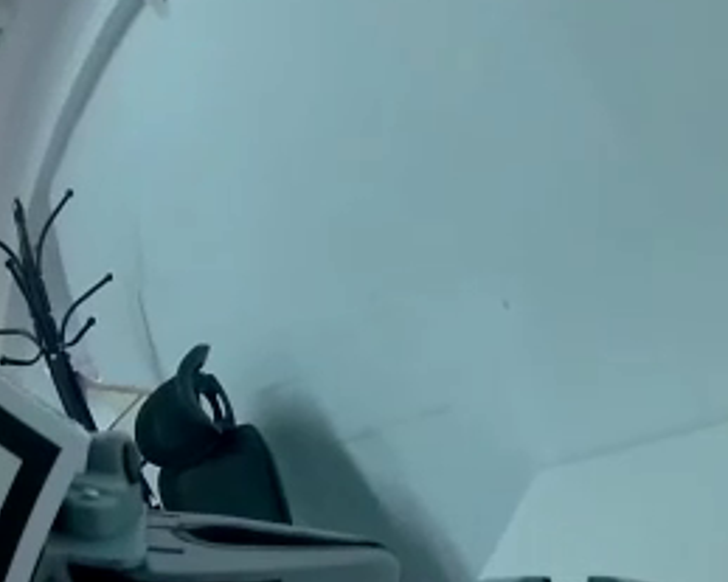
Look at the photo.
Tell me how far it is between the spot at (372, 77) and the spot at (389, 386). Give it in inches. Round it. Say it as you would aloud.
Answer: twenty inches
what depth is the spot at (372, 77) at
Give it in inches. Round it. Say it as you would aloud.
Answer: twenty-eight inches
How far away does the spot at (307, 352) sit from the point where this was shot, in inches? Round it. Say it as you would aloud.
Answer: thirty-five inches
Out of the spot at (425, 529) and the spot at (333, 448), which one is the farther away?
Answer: the spot at (333, 448)
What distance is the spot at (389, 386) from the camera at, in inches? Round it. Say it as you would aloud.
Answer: thirty inches
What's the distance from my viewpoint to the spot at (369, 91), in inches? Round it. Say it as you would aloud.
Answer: twenty-eight inches
